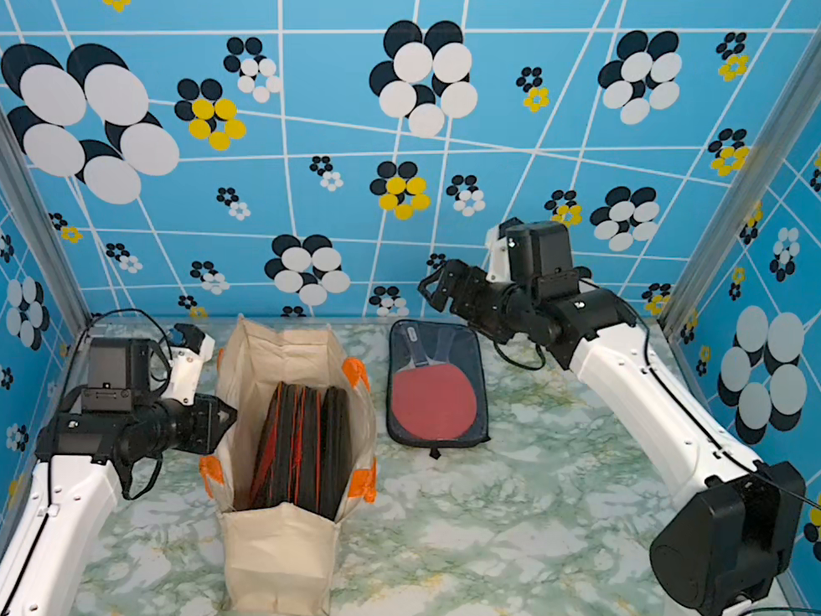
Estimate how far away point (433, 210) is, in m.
1.082
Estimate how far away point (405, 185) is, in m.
1.040
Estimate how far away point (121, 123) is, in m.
0.956
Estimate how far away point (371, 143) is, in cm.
98.6
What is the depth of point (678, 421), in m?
0.531
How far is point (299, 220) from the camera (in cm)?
109.8
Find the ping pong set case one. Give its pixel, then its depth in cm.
(436, 399), 108.0 cm
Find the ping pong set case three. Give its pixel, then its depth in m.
(306, 401), 0.901 m
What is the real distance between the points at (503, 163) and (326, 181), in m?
0.293
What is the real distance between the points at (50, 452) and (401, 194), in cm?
74.3
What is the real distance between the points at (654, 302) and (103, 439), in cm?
110.4
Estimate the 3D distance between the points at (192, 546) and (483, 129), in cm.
78.6
